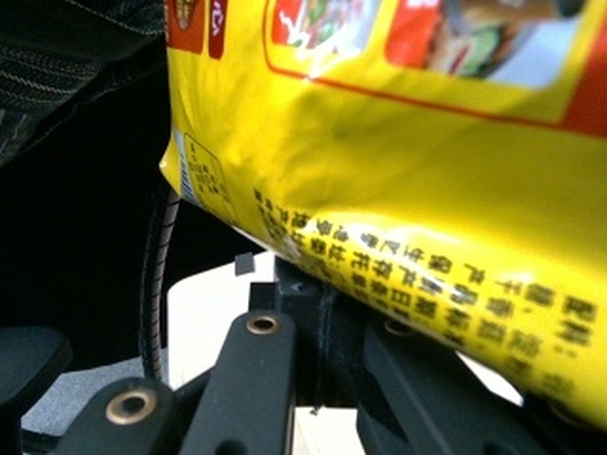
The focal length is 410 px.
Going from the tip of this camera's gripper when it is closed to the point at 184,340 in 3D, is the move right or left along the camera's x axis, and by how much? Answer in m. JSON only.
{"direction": "left", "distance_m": 0.100}

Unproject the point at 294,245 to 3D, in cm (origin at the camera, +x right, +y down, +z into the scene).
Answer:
(-0.2, 0.3, 6.9)

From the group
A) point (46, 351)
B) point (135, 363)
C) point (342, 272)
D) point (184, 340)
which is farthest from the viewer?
point (135, 363)

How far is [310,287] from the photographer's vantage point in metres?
0.084

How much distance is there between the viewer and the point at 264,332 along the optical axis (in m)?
0.072

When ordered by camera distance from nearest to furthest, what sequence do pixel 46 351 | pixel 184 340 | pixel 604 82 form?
pixel 604 82, pixel 46 351, pixel 184 340

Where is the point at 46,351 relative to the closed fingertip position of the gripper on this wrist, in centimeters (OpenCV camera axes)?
(-18.3, 8.3, 16.6)

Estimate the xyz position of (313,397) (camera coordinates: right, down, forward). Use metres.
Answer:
(0.002, 0.035, 0.085)

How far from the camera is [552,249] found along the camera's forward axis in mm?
52

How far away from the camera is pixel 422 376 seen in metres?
0.065

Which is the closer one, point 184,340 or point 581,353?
point 581,353

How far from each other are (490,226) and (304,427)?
8.68 inches

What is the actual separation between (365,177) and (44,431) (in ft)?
4.663

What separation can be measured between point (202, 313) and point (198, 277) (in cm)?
7.7

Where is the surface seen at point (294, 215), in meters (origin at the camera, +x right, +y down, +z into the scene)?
(-0.002, -0.002, 0.068)

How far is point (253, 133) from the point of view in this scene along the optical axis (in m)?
0.068

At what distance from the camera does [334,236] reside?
0.064 m

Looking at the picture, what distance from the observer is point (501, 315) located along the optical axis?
53 millimetres

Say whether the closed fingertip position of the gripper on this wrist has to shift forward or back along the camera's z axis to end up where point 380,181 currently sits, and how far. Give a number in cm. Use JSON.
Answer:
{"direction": "back", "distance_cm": 5.3}

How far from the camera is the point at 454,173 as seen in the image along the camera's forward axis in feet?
0.178

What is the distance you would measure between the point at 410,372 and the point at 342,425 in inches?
7.64

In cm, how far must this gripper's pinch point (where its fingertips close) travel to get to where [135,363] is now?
138.6

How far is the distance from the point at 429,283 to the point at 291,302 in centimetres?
3.4

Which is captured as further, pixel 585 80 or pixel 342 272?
pixel 342 272

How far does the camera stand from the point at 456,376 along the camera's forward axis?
0.065m

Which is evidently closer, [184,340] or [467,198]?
[467,198]

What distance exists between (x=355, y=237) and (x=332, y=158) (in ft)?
0.040
